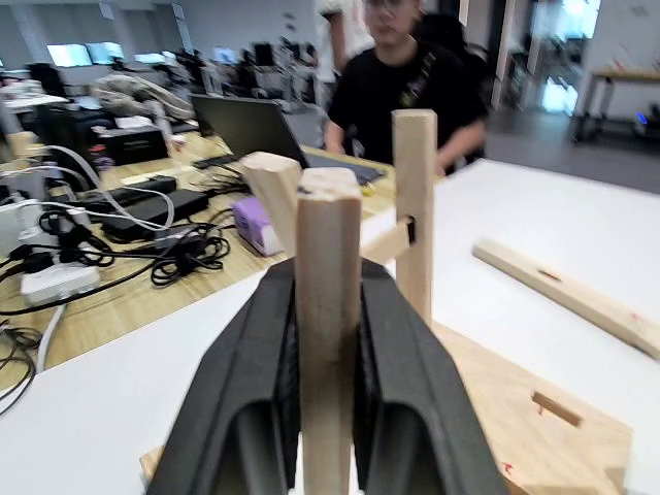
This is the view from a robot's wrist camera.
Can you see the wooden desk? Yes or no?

yes

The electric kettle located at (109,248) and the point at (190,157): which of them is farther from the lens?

I don't see any electric kettle in this image.

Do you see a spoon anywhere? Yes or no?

no

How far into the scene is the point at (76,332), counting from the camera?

It's 0.413 metres away.

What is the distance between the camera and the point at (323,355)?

The camera is 0.069 metres from the point at (323,355).

